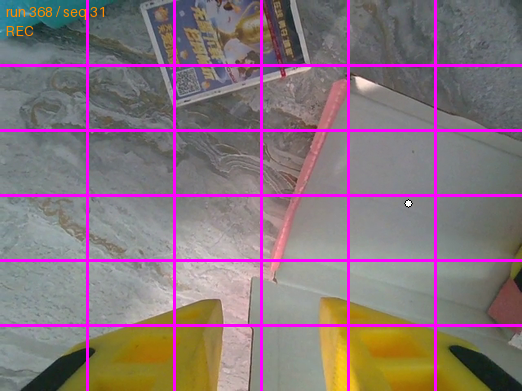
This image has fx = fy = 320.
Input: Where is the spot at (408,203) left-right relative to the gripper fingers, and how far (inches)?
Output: 4.1 to the right
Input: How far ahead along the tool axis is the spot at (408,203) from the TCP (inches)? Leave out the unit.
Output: 5.8
